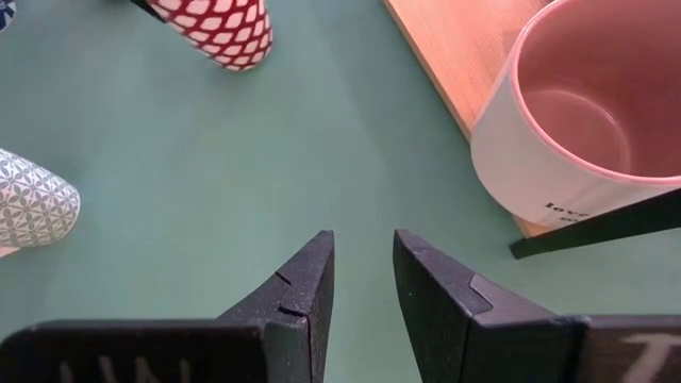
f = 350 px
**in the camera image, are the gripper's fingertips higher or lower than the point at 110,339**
higher

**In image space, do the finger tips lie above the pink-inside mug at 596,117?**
no

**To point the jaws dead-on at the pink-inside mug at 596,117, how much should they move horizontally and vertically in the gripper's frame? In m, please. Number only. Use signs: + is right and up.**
(+0.151, +0.023)

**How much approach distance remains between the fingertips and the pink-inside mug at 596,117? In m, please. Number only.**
0.122

